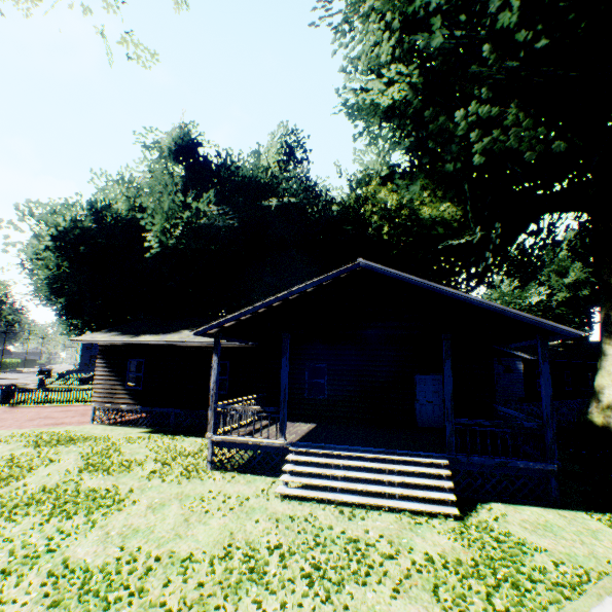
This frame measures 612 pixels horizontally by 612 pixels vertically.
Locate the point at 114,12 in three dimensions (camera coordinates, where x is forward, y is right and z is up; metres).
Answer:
(7.66, -4.32, 6.62)

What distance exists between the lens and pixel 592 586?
5176mm

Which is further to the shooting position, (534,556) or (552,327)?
(552,327)

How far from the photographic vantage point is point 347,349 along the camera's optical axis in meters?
15.3

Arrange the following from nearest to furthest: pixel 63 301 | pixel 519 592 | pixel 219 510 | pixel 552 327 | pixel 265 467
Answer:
pixel 519 592 < pixel 219 510 < pixel 552 327 < pixel 265 467 < pixel 63 301

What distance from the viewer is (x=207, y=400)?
16491 millimetres

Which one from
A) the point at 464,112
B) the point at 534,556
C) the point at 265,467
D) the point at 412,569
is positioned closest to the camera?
the point at 412,569

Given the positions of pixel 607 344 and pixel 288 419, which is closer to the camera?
pixel 288 419

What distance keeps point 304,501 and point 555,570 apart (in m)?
5.21

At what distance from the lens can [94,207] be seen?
22.1 meters

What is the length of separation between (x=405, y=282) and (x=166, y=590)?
8.69m

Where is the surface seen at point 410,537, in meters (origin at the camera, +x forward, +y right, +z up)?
(6.68, 2.18, -4.80)

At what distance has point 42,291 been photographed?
86.9 ft

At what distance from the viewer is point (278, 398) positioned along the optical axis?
15640mm

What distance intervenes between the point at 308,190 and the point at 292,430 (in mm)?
22515

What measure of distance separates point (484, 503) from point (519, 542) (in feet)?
6.68

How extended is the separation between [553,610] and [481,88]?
2269cm

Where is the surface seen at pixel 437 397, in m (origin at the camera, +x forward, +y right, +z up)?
(14.01, 5.67, -3.96)

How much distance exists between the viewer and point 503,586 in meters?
5.17

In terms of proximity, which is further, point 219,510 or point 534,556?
point 219,510

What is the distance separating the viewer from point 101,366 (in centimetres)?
1839

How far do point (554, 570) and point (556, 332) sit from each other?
5.38 m

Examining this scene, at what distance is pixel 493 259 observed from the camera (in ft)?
83.1
